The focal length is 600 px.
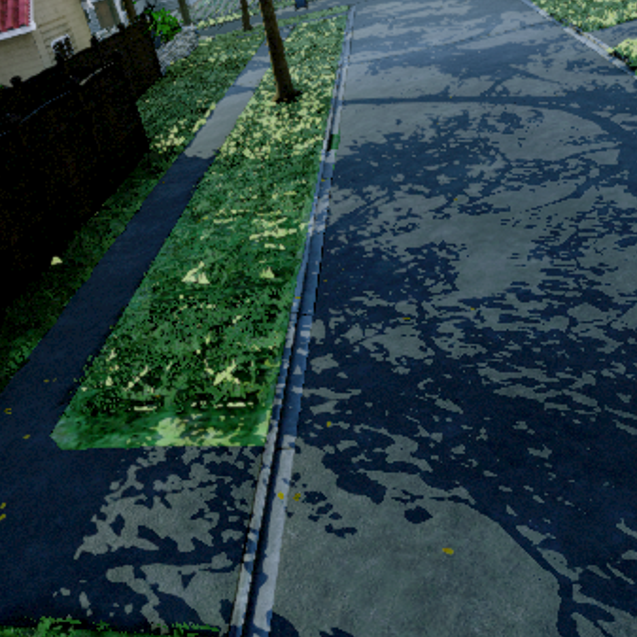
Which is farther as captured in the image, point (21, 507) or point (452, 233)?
point (452, 233)

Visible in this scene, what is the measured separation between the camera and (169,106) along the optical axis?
73.9 ft

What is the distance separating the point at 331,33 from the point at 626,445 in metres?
27.9

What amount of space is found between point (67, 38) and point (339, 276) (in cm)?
2502

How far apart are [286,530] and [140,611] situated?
1.50 metres

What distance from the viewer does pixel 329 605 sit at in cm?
468

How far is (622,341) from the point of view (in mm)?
7145

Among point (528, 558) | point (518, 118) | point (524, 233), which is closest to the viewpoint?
point (528, 558)

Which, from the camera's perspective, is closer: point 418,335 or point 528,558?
point 528,558

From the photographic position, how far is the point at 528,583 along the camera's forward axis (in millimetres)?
4665

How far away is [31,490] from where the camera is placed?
6176 millimetres

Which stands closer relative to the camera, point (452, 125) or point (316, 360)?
point (316, 360)

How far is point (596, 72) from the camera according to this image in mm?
16330

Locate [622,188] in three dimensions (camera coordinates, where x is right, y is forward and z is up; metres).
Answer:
(4.64, 10.55, 1.90)

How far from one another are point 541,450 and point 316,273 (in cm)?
496

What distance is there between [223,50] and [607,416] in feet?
99.2

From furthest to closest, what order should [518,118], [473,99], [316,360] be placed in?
[473,99] → [518,118] → [316,360]

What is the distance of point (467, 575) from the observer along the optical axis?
15.7ft

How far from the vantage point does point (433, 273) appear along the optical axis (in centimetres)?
921

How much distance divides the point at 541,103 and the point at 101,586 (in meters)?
14.1

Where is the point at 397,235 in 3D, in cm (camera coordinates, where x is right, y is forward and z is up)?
(123, 1052, 127)

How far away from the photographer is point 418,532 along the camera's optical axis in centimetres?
522

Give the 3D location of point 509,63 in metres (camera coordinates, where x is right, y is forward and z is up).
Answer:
(5.07, 18.79, 6.79)
